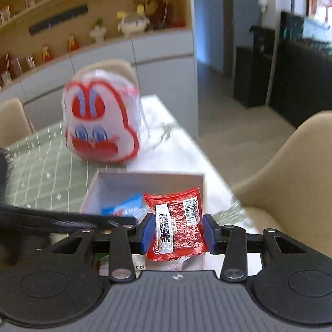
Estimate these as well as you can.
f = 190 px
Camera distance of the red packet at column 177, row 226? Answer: 0.138 meters
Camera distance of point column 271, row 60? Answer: 1.672 meters
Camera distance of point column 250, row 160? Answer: 1.511 meters
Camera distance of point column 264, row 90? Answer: 1.971 meters
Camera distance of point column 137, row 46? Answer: 1.094 meters
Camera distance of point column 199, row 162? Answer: 0.415 meters
